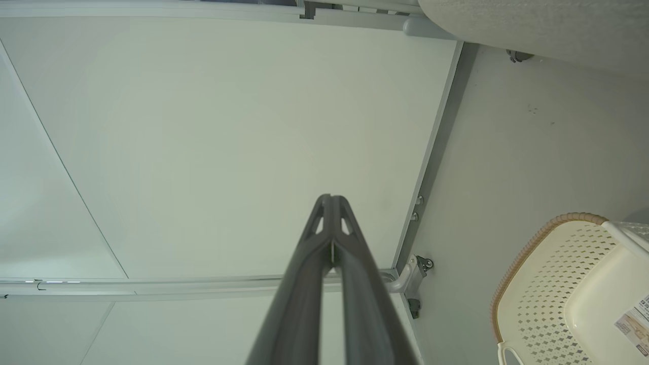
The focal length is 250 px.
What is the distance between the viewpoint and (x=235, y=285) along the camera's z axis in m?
1.039

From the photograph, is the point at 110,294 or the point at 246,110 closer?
the point at 246,110

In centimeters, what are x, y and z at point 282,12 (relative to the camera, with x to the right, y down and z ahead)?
(-10.0, -41.6, 59.5)

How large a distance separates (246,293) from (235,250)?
0.174m

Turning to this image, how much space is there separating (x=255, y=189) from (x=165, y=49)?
467 mm

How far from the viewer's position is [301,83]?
68.6 centimetres

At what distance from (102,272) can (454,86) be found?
60.32 inches

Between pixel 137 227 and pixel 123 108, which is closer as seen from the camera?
pixel 123 108

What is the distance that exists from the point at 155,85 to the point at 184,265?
720 mm

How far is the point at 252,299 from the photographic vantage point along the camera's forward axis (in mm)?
957

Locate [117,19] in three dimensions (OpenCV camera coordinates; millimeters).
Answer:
(-499, -400, 573)

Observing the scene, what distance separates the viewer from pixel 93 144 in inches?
28.67

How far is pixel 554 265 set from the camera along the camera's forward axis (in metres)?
0.387

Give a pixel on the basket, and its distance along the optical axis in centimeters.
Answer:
(573, 284), 40.4 centimeters

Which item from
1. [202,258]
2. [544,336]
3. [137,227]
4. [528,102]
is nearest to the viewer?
[544,336]

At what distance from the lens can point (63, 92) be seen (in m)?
0.644

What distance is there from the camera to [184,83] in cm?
66.4

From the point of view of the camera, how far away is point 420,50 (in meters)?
0.659
